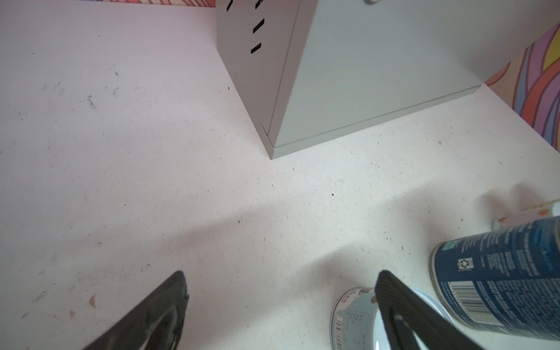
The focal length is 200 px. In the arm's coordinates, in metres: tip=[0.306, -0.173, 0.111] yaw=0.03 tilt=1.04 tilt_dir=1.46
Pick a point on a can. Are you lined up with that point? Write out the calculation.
Can: pixel (494, 271)
Where the gripper would land if lowered straight down: (254, 294)
Error right in the picture ≈ 0.198 m
Error up in the picture ≈ 0.012 m
Picture right, in the arm's axes = (cos(yaw), sin(yaw)) = (cos(0.03), sin(0.03)) = (1.000, 0.030)
Picture up, in the arm's axes = (-sin(yaw), cos(yaw)) = (-0.030, 1.000)
Move = error right · picture right + error up · picture up = 0.198 · (1.000, 0.030) + 0.012 · (-0.030, 1.000) = (0.198, 0.018) m
Goal = tip + move = (0.306, -0.173) + (0.198, 0.018) = (0.504, -0.155) m
Length of the move = √(0.198² + 0.018²) = 0.199 m
Lined up (within 0.02 m)? 0.199 ≥ 0.02, so no
